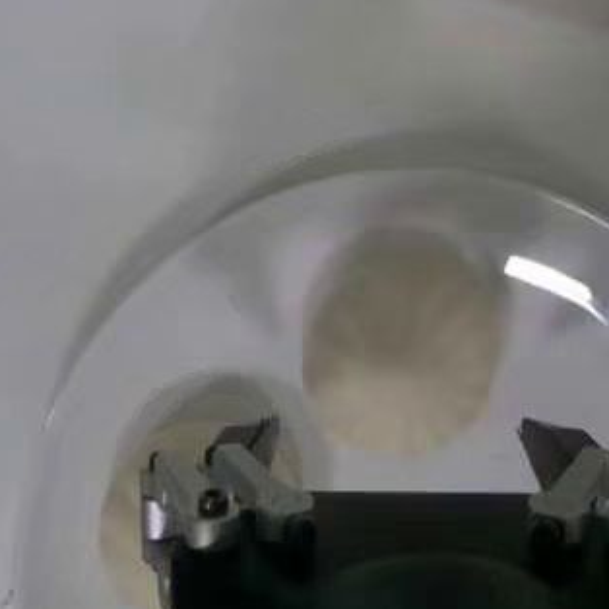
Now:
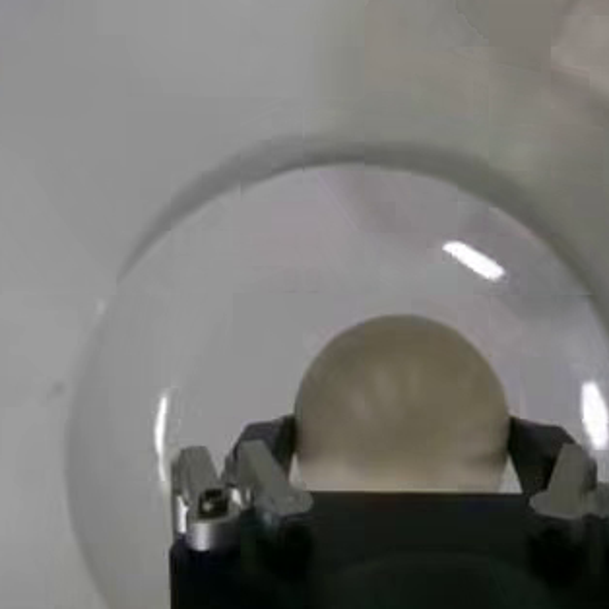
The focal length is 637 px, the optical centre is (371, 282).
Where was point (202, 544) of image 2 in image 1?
on the gripper
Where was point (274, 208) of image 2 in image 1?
[223, 274]
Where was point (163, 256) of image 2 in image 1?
[99, 388]
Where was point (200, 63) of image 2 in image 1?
[68, 117]
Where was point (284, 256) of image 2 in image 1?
[259, 332]
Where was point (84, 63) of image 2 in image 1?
out of view
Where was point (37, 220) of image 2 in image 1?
out of view
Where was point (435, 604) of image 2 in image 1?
on the gripper
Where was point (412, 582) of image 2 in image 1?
on the gripper
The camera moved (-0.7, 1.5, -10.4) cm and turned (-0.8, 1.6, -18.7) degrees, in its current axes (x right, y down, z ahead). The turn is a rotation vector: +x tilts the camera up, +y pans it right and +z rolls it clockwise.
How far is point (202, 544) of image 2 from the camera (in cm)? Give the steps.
Same point in image 1: it moves with the camera, so can't triangulate
Estimated depth: about 14.4 cm
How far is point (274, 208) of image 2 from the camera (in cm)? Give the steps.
Same point in image 1: (223, 274)
Lens distortion: small
With the camera's turn undone = (223, 274) rotated by (0.8, -1.6, 18.7) degrees = (216, 215)
Shift in x = 216 - 274 = -58 px
Pixels from centre = 216 - 371 = -155 px
Depth = (focal length * move right - pixels from centre * move ahead) / shift = (637 * (-0.7) - (-155) * (-10.4)) / (-58) = (-445.9 - 1612) / (-58) = -2057.9 / (-58) = 35.5 cm
